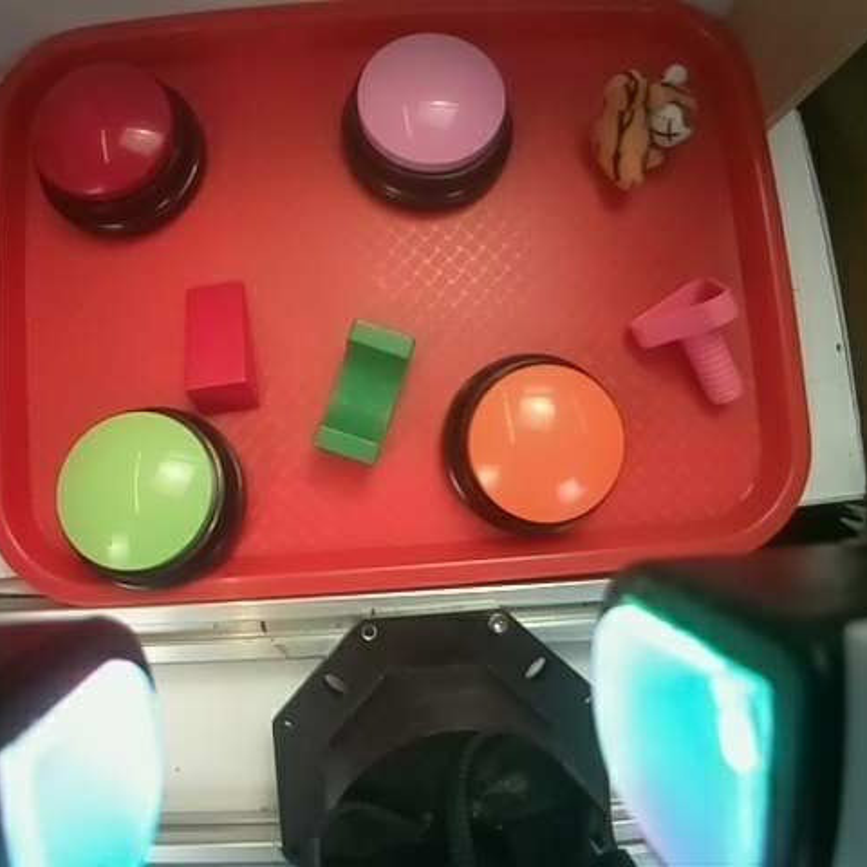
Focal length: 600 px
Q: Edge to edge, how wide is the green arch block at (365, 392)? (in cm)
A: 3cm
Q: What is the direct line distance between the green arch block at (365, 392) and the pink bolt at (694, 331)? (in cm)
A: 16cm
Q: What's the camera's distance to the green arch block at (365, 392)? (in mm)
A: 288mm
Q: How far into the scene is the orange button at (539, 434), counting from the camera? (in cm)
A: 27cm
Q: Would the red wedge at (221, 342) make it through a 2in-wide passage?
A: yes
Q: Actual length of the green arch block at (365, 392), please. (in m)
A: 0.06m
